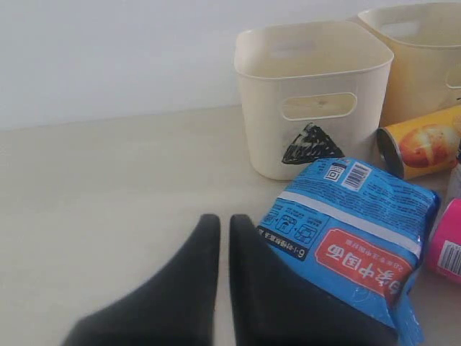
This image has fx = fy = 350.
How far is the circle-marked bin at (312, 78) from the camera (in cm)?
37.2
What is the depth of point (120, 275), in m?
0.35
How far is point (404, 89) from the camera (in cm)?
45.8
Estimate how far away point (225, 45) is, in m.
0.63
